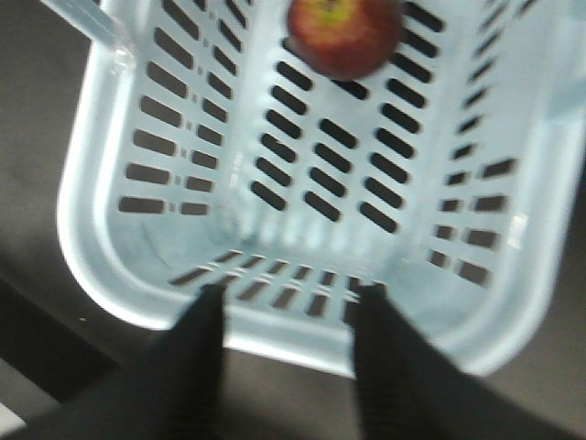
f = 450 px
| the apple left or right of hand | right |
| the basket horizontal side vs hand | left |
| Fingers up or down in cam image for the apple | up |
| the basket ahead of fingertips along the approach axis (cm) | 20.9 |
